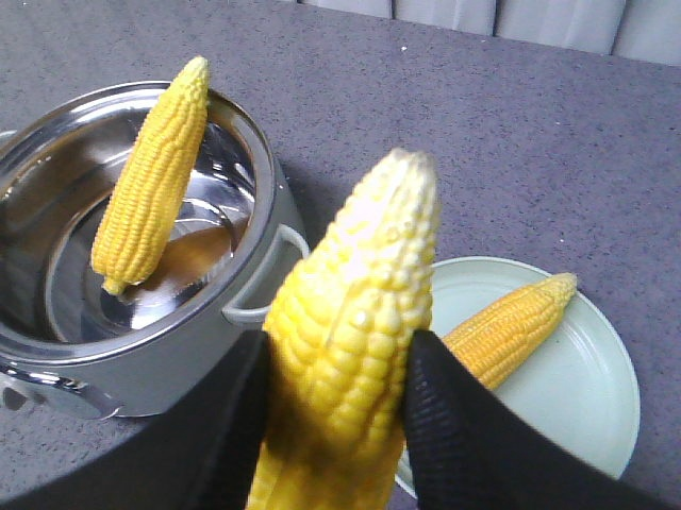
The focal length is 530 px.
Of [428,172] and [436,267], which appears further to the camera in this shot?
[436,267]

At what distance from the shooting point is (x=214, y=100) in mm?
419

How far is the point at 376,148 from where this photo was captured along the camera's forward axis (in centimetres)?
54.9

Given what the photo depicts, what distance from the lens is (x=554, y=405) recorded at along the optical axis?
1.264 feet

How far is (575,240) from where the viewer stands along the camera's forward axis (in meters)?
0.46

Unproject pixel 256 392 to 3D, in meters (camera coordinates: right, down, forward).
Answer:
(-0.016, 0.030, 0.101)

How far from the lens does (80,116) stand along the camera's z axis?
42.7 centimetres

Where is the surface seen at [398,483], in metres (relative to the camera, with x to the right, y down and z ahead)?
(0.041, 0.172, 0.370)

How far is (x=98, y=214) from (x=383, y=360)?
16.82 inches

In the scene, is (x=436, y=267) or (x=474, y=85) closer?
(x=436, y=267)

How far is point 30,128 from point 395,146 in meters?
0.33

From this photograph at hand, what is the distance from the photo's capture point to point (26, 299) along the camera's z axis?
0.41 m

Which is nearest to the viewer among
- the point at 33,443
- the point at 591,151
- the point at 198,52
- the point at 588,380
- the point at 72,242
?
the point at 588,380

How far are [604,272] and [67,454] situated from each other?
1.503ft

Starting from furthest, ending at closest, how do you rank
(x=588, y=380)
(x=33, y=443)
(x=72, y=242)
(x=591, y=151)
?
(x=591, y=151) > (x=72, y=242) > (x=33, y=443) > (x=588, y=380)

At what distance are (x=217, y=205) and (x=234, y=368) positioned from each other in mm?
395

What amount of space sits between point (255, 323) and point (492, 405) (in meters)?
0.28

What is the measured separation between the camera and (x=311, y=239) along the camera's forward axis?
49.6 cm

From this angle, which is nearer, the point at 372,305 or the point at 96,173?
the point at 372,305

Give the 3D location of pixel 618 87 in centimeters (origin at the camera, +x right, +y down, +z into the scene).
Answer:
(29.0, -15.6, 55.2)

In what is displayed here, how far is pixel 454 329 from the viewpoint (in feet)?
1.30

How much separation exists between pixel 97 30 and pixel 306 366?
0.73 metres

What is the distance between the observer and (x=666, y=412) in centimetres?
38.4
